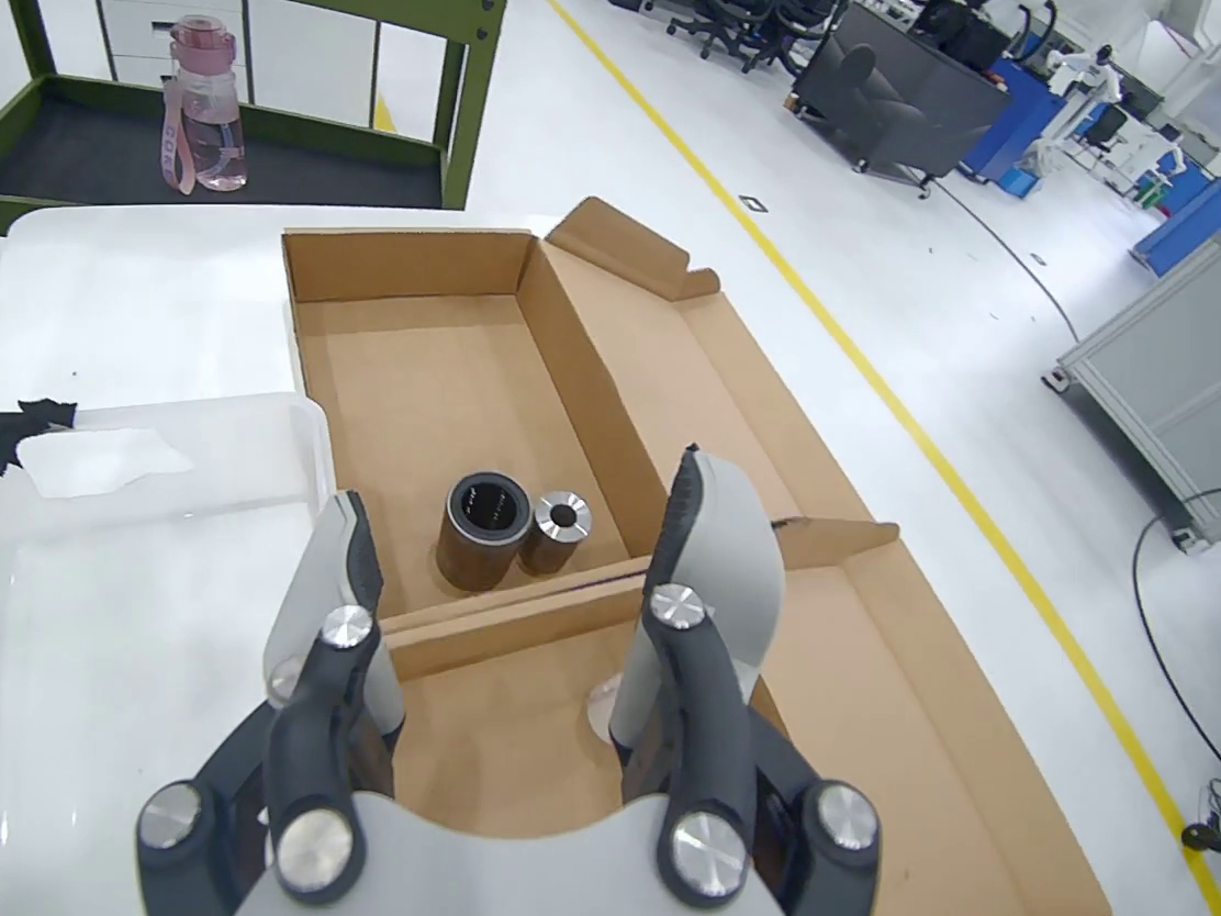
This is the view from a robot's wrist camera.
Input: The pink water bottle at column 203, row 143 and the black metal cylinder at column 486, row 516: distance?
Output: 79.6 cm
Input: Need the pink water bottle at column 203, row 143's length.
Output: 21.7 cm
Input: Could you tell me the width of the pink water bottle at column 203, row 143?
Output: 9.5 cm
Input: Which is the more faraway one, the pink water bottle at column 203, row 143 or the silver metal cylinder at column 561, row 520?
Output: the pink water bottle
